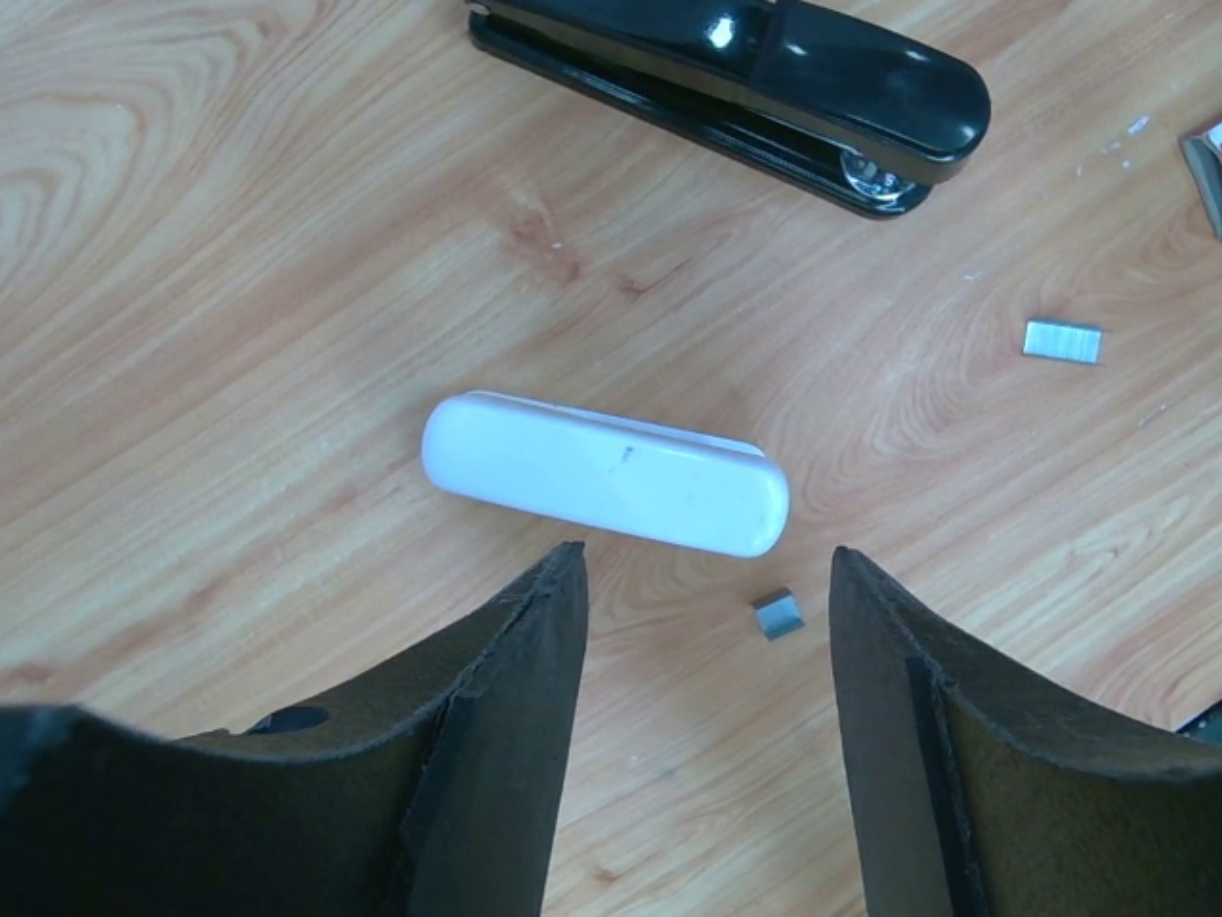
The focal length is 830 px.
Tell me if the white bar @ (611, 472) would slide into a 20 millimeters opening without touching the sides. True or false?
Answer: False.
What distance is the black stapler from the camera at? Roughly is fine.
Answer: 213 millimeters.
What depth would a depth sensor at the camera report for the white bar @ (611, 472)? Roughly is fine.
Answer: 228 millimeters.
What is the longest measurement of the white bar @ (611, 472)? Roughly is fine.
Answer: 102 millimeters.
